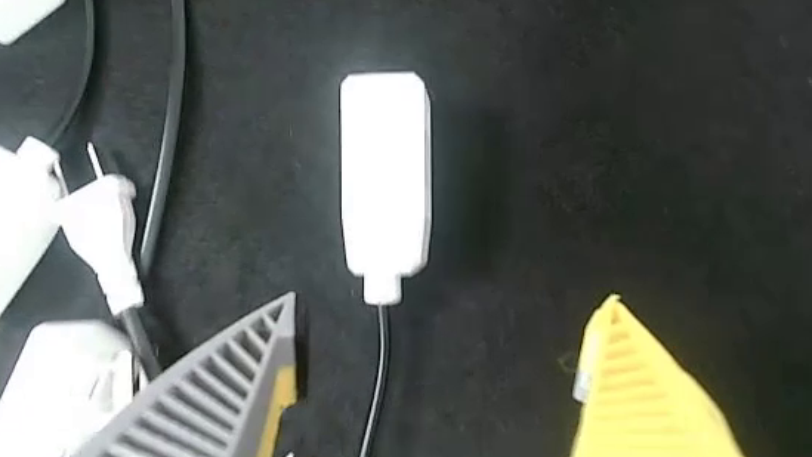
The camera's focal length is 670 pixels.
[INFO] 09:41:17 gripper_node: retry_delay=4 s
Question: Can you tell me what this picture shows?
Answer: A gripper with one grey and one yellow finger is over a dark surface with a white corded device in the middle and white plugs and cables on the left.

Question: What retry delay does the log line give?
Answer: The retry delay is 4 s.

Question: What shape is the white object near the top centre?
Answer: It is a long rectangle with clipped corners that narrows at the bottom.

Question: Along whichever side is longest, how long is the white rectangular socket at column 383, row 175? I need it in centimeters.
Answer: Around 5.8 cm

Question: I'm curious how wide the white rectangular socket at column 383, row 175 is. I need it in centimeters.
Answer: Around 2.2 cm

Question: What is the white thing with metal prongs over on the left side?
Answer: A power plug

